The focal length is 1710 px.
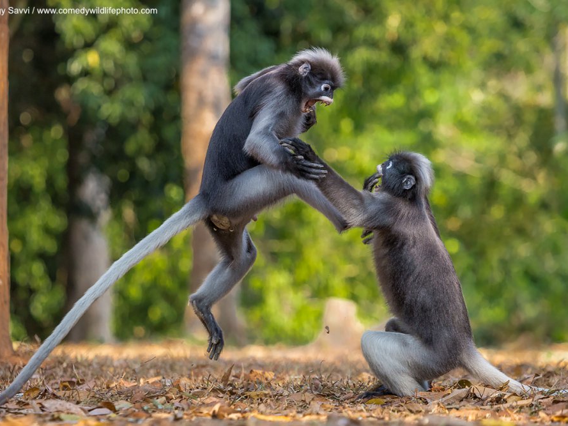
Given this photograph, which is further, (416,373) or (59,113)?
(59,113)

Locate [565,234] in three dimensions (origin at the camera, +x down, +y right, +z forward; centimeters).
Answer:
(41, 536, 3267)

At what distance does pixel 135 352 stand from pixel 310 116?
279 inches

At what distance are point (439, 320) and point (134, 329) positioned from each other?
28.5m

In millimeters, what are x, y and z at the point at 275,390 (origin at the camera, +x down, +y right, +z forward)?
(1030, -52, 9937)

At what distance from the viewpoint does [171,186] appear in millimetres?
26450

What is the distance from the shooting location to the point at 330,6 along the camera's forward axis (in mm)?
26392

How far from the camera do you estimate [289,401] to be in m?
9.20

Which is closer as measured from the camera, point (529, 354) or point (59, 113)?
point (529, 354)

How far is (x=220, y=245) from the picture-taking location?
1154cm

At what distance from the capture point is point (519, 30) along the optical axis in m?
35.4

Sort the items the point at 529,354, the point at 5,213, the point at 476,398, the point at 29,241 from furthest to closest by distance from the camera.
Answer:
the point at 29,241, the point at 529,354, the point at 5,213, the point at 476,398

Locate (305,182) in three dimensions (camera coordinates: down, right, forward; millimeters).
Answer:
(-190, 131, 10633)

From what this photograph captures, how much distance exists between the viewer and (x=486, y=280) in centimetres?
3129

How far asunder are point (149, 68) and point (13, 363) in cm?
1189

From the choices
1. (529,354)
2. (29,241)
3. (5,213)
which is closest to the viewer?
(5,213)

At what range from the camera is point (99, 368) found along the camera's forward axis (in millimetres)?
12193

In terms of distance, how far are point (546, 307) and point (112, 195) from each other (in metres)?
8.93

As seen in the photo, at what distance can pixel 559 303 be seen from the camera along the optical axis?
98.2 ft

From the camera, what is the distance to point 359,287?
34.1 meters

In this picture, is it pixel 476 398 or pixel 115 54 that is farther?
pixel 115 54

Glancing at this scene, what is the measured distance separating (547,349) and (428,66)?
7339 mm

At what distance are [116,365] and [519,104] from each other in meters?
28.9
